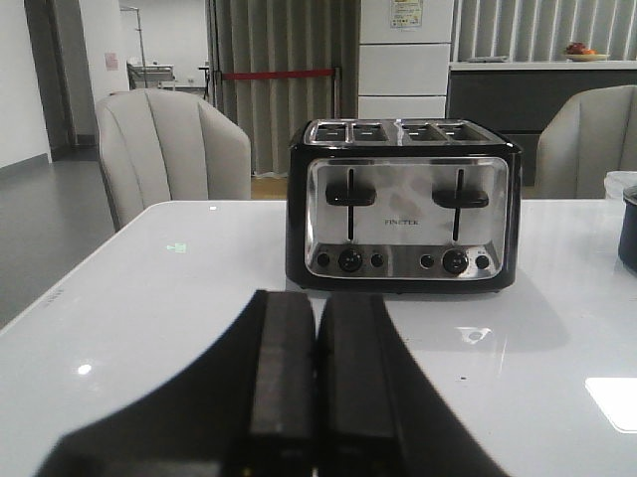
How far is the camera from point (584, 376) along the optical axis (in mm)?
426

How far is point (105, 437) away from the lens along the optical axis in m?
0.061

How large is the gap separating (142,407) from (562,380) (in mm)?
438

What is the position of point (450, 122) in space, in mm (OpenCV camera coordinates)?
(186, -133, 696)

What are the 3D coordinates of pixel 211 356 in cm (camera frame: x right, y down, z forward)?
(-1.9, 2.5, 8.7)

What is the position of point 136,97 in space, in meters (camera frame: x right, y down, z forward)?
(-0.567, -0.369, 1.526)

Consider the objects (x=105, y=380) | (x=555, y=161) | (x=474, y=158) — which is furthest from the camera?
(x=555, y=161)

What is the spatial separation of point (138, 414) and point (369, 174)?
465 millimetres

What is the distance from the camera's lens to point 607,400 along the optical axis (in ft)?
1.297

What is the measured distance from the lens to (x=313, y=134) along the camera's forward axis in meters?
0.606

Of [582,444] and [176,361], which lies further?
[176,361]

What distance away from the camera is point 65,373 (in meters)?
0.437

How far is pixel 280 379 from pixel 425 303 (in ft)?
1.610

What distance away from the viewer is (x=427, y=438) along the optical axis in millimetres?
70

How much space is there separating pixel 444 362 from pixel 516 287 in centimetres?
19.5

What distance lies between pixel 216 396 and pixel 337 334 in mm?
30

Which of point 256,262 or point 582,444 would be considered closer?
point 582,444

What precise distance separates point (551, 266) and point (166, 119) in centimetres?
129.4

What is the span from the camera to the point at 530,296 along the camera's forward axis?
56.8cm

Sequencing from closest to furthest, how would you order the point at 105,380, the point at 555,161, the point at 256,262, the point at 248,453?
the point at 248,453, the point at 105,380, the point at 256,262, the point at 555,161

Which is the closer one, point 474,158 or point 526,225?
point 474,158

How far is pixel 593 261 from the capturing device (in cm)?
66.2

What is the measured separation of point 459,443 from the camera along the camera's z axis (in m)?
0.069
